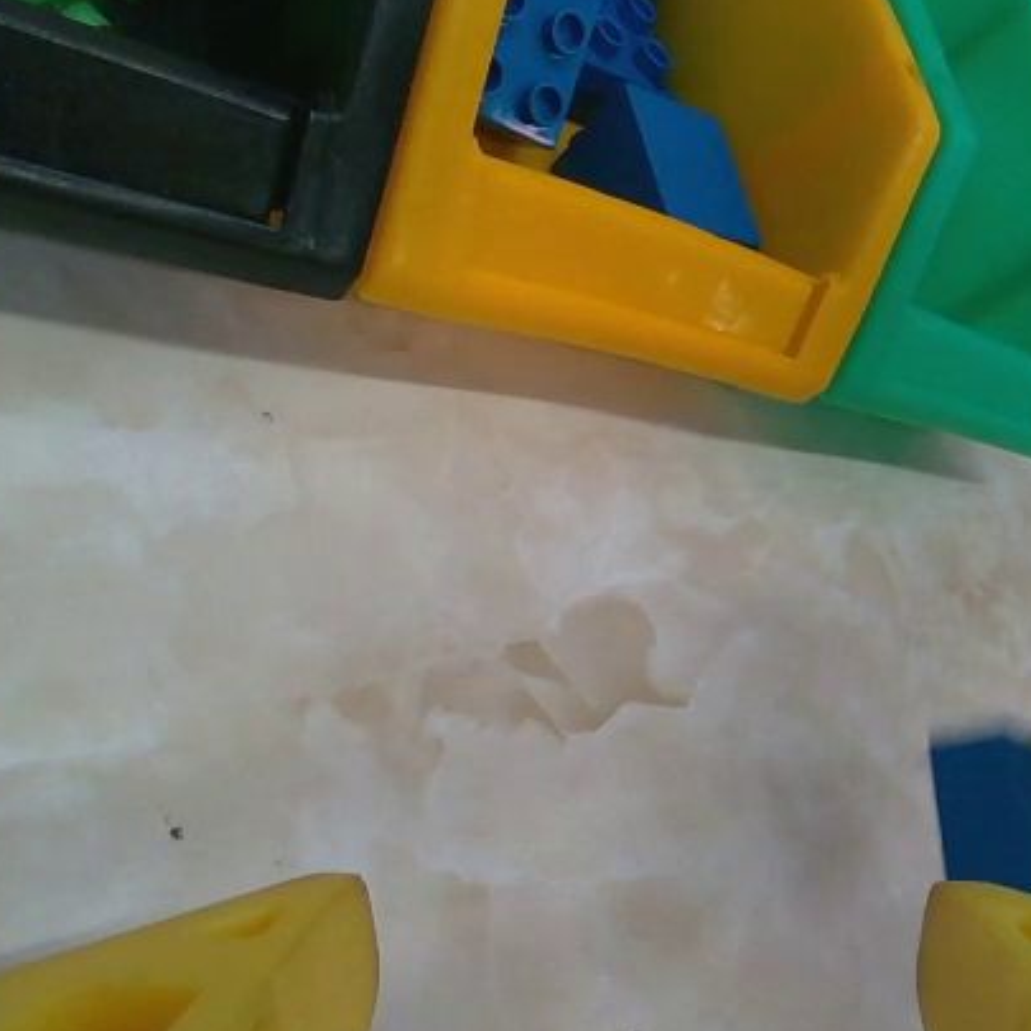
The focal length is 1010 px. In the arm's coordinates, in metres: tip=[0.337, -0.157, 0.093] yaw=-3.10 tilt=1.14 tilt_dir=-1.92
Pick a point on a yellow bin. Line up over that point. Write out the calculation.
Yellow bin: at (609, 260)
Going straight down, the gripper lands at: (299, 1009)
Offset right in the image ≈ 0.017 m
Offset up in the image ≈ 0.129 m
Image right, in the arm's axes = (cos(yaw), sin(yaw)) = (cos(-3.10), sin(-3.10)) = (-0.999, -0.042)
Image up, in the arm's axes = (-sin(yaw), cos(yaw)) = (0.042, -0.999)
Move = offset right × image right + offset up × image up = 0.017 × (-0.999, -0.042) + 0.129 × (0.042, -0.999) = (-0.012, -0.130) m
New position = tip + move = (0.337, -0.157) + (-0.012, -0.130) = (0.325, -0.287) m
Distance to move = √((-0.012)² + (-0.130)²) = 0.131 m
Lined up before the move (within 0.02 m)? 0.131 ≥ 0.02, so no
